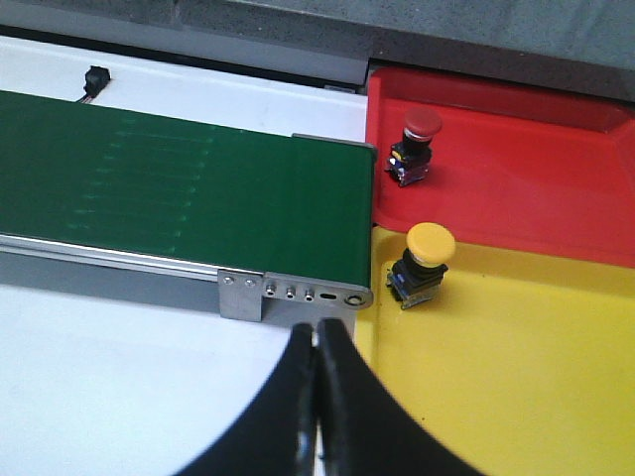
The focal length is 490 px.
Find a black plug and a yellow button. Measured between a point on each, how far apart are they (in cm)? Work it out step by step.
Black plug: pixel (97, 76), depth ≈ 55.6 cm
Yellow button: pixel (431, 242), depth ≈ 37.3 cm
Offset across the image ≈ 38.0 cm
Depth offset = 55.6 − 37.3 = 18.3 cm
Total distance = √(offset across the image² + depth offset²) = √(38.0² + 18.3²) = 42.2 cm
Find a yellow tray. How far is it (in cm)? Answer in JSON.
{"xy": [512, 366], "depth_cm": 39.7}
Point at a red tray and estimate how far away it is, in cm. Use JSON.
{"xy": [532, 174], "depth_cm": 54.6}
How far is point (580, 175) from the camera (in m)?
0.553
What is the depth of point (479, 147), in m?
0.565
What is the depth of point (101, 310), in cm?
39.4
